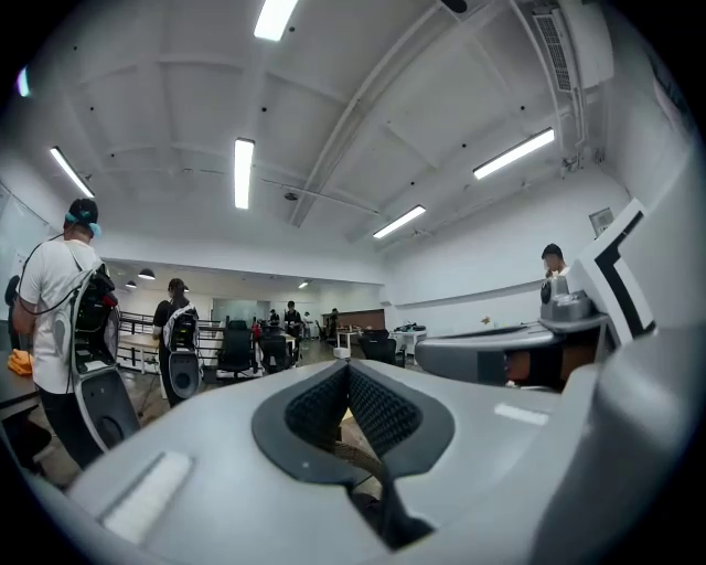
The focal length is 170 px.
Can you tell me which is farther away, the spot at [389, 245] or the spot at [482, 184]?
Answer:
spot at [389, 245]
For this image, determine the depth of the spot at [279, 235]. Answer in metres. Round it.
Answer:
3.6
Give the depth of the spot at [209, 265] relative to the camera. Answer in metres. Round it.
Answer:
2.7
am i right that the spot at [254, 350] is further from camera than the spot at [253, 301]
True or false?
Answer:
False
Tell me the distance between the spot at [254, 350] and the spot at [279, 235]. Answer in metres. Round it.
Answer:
2.5
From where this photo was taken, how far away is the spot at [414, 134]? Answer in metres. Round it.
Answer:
1.8
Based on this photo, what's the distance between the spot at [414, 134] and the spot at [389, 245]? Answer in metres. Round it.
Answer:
3.1
